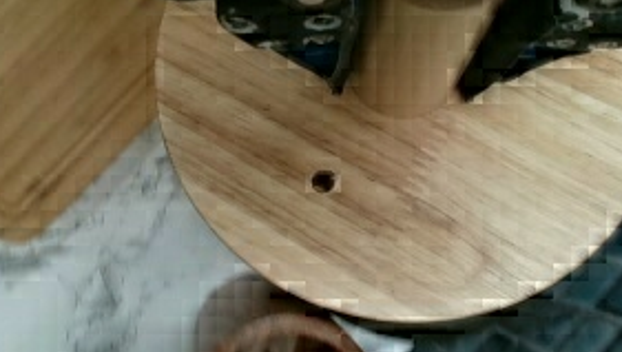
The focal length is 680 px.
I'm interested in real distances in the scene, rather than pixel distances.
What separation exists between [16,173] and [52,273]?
0.07 meters

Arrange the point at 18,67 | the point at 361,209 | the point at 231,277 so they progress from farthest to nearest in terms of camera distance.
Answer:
the point at 231,277, the point at 18,67, the point at 361,209

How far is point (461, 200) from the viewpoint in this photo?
0.573 ft

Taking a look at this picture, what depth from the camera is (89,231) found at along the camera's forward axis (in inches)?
17.51

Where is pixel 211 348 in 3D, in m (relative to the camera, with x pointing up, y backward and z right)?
(-0.118, -0.459, -0.068)

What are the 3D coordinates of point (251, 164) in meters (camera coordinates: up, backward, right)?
(0.003, -0.176, -0.015)

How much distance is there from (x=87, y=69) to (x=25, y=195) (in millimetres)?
89

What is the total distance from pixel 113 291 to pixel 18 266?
6.3 cm

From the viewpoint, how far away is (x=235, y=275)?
18.13 inches

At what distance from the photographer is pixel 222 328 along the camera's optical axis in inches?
18.11

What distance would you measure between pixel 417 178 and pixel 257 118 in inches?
1.71

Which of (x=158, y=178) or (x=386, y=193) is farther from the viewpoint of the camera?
(x=158, y=178)

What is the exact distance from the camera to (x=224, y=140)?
0.18 metres

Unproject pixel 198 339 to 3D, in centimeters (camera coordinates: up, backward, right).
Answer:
(-11.1, -45.7, -7.7)

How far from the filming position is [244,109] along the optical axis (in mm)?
176

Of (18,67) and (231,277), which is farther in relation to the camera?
(231,277)

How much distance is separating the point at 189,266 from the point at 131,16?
0.547ft

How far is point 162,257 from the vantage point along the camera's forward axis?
45.3cm

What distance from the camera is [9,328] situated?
43.8 centimetres

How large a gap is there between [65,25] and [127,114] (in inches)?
2.60

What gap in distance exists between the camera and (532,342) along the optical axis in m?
0.40

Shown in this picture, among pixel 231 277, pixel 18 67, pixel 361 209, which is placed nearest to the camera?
pixel 361 209
